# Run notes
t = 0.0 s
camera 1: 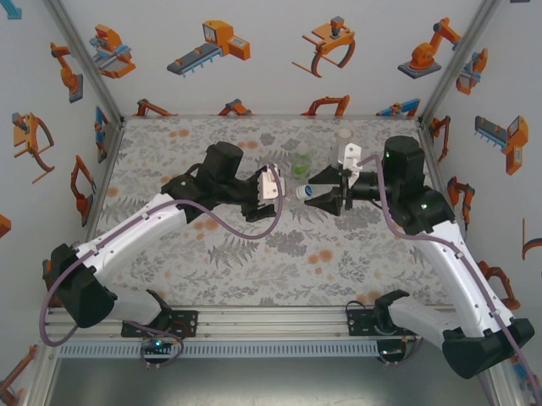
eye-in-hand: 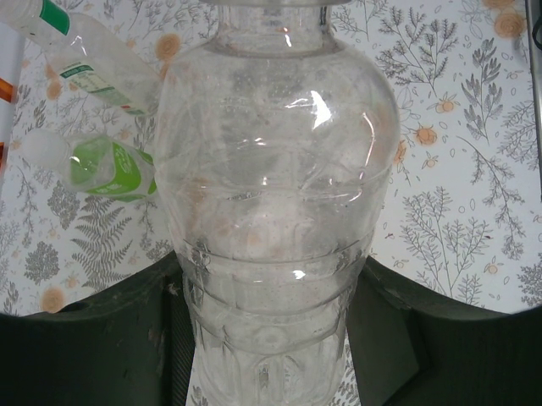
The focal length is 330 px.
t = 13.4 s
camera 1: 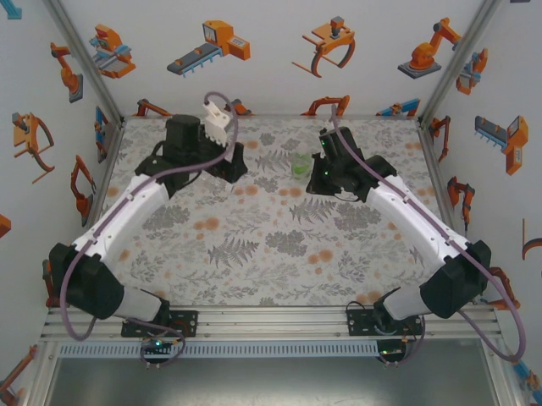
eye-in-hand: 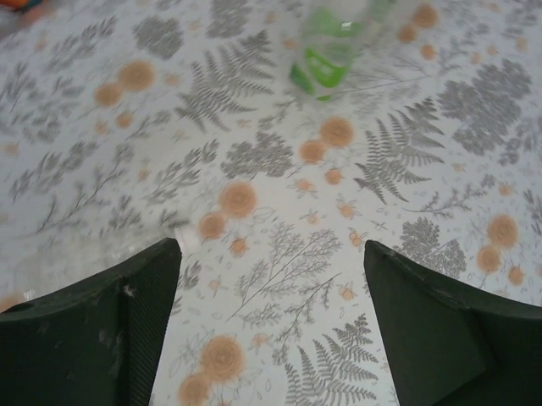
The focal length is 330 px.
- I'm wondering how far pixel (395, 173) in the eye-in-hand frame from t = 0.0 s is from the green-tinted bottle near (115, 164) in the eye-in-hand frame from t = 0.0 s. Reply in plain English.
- Looks like 11.5 in.
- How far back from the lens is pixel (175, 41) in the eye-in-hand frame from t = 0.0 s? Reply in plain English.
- Depth: 18.1 in.
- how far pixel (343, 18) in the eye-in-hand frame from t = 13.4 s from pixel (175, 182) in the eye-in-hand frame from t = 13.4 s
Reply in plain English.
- I get 9.4 in.
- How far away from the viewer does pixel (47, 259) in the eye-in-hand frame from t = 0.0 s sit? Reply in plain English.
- It's roughly 18.3 in from the lens.
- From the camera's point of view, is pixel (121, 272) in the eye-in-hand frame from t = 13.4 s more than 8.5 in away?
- nope
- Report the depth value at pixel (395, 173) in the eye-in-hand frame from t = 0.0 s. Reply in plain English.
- About 13.8 in.
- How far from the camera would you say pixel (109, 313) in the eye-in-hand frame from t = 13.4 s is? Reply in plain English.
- Estimated at 3.5 in.
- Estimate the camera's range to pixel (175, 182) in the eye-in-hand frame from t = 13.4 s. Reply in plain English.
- The camera is 14.9 in from pixel (175, 182) in the eye-in-hand frame from t = 13.4 s.
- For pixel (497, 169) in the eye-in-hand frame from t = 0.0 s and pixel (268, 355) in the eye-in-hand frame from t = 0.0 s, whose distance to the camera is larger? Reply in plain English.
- Looks like pixel (497, 169) in the eye-in-hand frame from t = 0.0 s.
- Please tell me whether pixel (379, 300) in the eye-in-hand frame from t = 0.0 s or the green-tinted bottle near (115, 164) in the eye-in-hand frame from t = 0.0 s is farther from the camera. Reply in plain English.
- The green-tinted bottle near (115, 164) in the eye-in-hand frame from t = 0.0 s is the farther one.
